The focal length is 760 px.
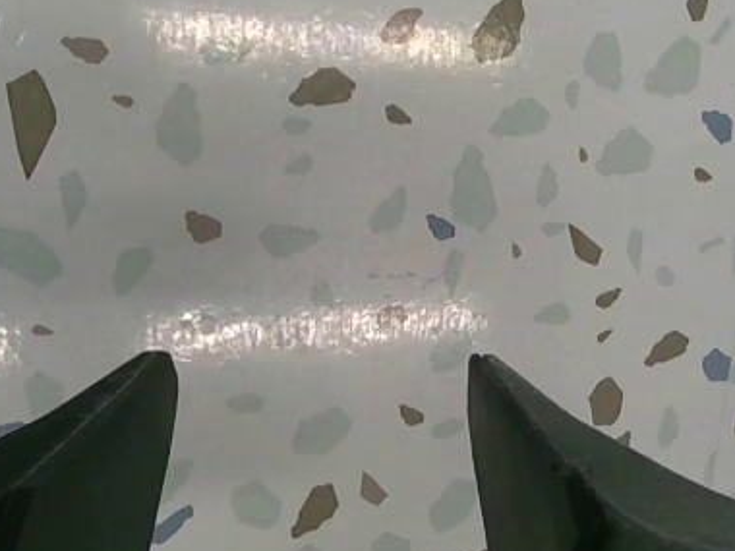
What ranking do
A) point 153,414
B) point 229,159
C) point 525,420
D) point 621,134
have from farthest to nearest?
point 621,134, point 229,159, point 153,414, point 525,420

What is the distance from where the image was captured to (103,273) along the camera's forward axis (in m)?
0.208

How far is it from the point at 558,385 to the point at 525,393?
15.3 cm

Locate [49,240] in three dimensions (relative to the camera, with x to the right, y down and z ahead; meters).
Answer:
(-0.085, -0.009, 0.201)

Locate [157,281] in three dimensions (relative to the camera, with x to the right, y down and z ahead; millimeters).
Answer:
(-59, 2, 213)

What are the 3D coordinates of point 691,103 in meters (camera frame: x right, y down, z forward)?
(0.111, -0.059, 0.255)

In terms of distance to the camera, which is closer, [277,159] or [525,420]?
[525,420]

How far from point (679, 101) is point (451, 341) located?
113mm

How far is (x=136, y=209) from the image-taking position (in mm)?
206

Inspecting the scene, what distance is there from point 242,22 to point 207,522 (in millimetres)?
151

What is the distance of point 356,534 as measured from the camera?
0.256 meters

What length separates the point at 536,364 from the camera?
26.2cm

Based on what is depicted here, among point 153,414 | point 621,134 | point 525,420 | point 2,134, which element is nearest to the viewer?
point 525,420

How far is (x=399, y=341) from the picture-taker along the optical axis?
24.2 cm

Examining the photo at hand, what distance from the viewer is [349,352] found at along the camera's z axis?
0.238 meters

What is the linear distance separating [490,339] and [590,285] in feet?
0.135

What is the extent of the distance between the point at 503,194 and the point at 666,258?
0.233 ft

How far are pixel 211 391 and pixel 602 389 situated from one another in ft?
0.458

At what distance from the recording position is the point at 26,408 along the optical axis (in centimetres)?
21.0

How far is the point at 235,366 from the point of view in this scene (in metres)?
0.227

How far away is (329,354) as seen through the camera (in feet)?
0.774

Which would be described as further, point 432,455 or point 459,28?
point 432,455

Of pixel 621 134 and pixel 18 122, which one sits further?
pixel 621 134
